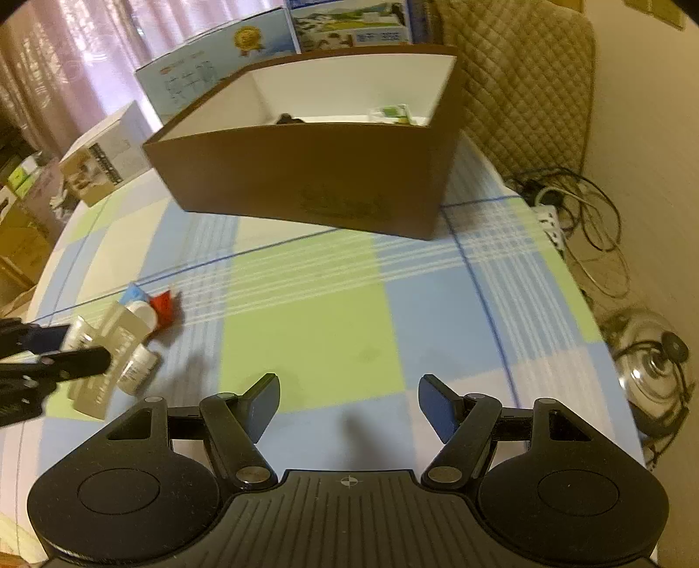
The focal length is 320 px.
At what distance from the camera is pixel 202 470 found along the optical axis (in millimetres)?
55

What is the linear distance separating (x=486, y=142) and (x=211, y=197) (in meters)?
0.60

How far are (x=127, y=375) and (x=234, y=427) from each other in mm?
245

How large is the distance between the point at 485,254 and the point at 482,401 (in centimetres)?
21.2

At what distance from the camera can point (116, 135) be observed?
43.9 cm

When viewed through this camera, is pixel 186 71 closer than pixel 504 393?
No

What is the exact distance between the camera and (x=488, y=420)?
7.8 centimetres

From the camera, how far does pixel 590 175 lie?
657 millimetres

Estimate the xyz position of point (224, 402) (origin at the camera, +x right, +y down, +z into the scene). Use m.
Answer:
(-0.038, 0.030, 0.092)

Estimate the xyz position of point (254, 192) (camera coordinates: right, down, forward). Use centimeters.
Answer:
(-9.8, -11.5, 31.8)

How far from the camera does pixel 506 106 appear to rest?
1.851 feet

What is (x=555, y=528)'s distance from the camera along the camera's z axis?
3.7cm

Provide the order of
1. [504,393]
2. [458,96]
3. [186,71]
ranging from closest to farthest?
[504,393], [458,96], [186,71]

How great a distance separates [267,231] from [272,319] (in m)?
0.11

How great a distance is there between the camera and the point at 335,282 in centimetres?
28.7

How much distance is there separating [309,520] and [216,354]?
0.25 meters

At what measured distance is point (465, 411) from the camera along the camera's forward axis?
0.09 meters

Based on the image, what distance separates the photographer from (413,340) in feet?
0.80

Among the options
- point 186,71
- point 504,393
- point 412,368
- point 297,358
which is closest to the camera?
point 504,393

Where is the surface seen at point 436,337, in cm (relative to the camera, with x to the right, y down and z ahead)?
(6.6, 2.6, 24.0)

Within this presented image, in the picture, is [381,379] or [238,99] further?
[238,99]

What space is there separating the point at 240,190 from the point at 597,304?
2.236 feet

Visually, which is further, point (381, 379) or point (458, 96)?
point (458, 96)
